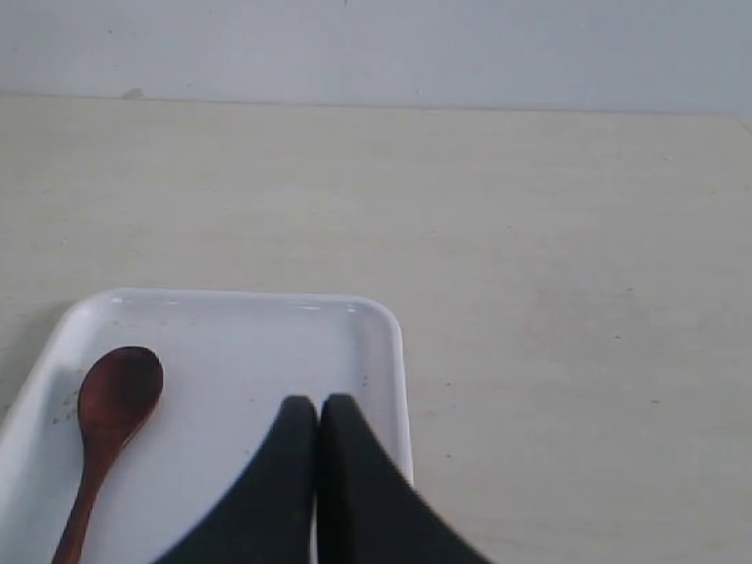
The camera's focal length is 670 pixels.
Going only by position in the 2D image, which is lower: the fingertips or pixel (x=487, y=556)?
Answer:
pixel (x=487, y=556)
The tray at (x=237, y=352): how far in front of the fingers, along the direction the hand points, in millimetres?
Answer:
236 millimetres
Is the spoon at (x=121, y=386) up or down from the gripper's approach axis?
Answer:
down
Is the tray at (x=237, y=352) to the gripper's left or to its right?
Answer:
left
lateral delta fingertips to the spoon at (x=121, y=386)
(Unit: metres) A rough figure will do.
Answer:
left by 0.10 metres
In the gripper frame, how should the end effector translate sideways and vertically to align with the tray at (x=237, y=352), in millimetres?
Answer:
left by 48 millimetres, down by 108 millimetres
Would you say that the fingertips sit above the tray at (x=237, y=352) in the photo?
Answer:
no
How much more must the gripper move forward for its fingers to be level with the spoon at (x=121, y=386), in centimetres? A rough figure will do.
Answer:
19 centimetres
